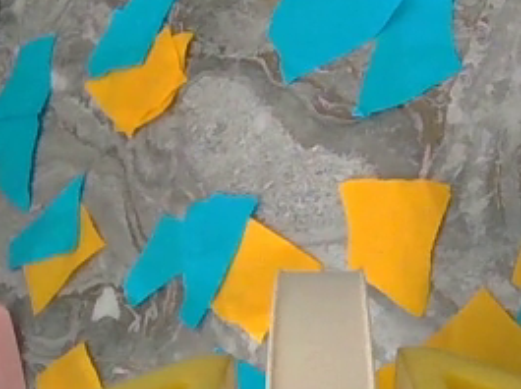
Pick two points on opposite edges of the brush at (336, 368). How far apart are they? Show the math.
Actual size ≈ 1.5 cm
Endpoints: (268, 368), (374, 368)
Apparent size = 374 - 268 = 106 px
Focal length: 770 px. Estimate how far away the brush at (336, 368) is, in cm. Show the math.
Distance = focal length * actual size / apparent size = 770 * 1.5 / 106 = 10.9 cm
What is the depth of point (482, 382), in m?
0.08
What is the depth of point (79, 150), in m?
0.47
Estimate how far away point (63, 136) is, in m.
0.48
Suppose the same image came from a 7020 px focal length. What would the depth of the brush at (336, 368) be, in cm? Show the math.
Distance = focal length * actual size / apparent size = 7020 * 1.5 / 106 = 99.3 cm
